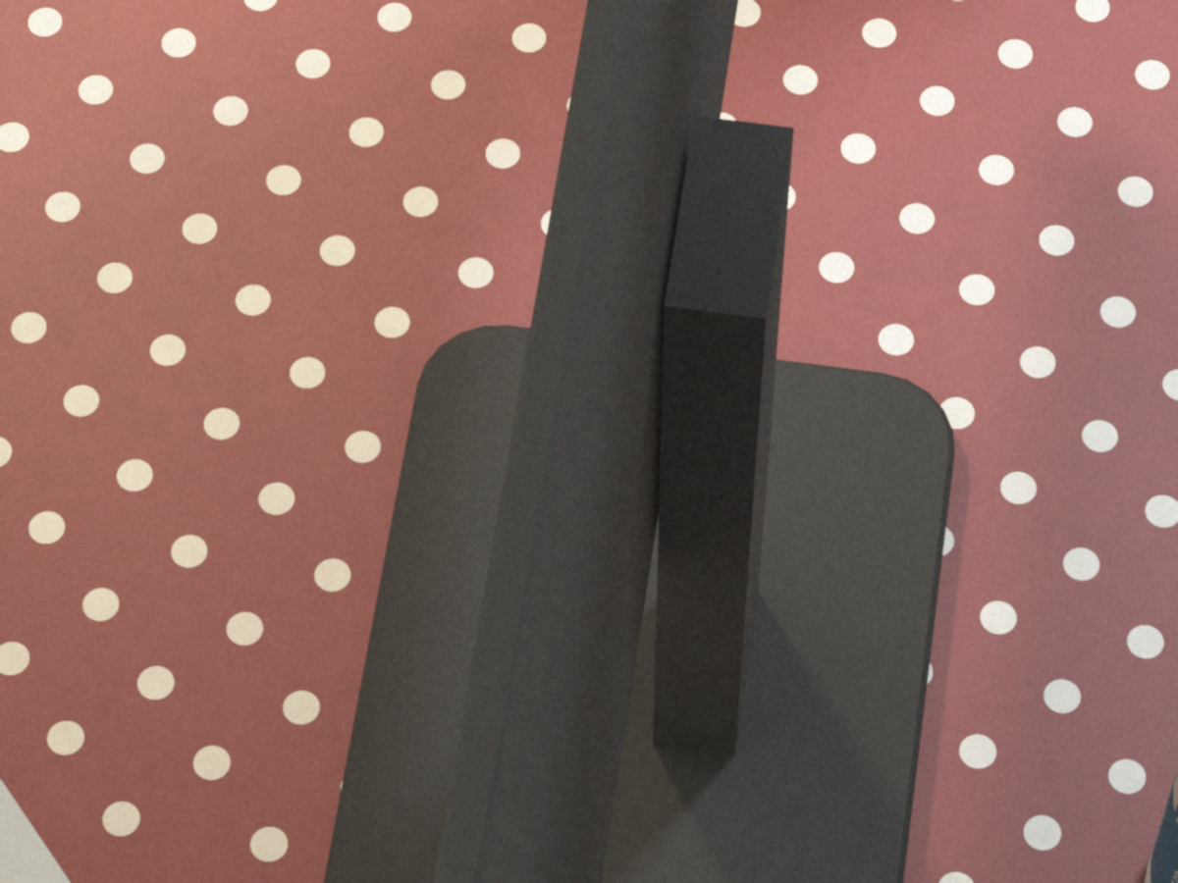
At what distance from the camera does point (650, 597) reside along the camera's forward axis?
128.7cm

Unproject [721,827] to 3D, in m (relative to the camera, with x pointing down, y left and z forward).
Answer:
(0.115, -0.039, 1.252)

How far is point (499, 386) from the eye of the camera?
4.334ft

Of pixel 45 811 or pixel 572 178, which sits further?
pixel 45 811

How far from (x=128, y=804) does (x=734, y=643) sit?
0.663 ft

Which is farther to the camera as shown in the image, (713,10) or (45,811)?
(45,811)

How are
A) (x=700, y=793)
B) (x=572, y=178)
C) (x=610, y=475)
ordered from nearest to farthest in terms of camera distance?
1. (x=572, y=178)
2. (x=610, y=475)
3. (x=700, y=793)

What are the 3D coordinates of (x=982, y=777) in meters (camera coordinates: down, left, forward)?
(0.101, -0.119, 1.270)

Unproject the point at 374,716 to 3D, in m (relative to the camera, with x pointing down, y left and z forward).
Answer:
(0.083, 0.065, 1.269)

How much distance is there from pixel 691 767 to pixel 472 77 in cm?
26.0

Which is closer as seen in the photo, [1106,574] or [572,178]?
[572,178]

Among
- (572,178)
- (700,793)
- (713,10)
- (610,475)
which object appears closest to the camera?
(572,178)

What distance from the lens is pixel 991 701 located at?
4.205 feet

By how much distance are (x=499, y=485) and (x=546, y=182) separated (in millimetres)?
116

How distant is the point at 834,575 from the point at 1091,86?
204 mm

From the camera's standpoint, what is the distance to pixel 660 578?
116.1 cm

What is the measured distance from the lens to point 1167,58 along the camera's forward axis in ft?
4.555

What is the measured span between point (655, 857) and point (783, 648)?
3.10 inches

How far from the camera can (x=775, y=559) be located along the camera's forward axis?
1293 mm

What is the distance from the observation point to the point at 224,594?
1299 mm

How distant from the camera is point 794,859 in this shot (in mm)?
1247

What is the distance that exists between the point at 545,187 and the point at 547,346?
603mm

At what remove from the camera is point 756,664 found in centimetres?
127.7
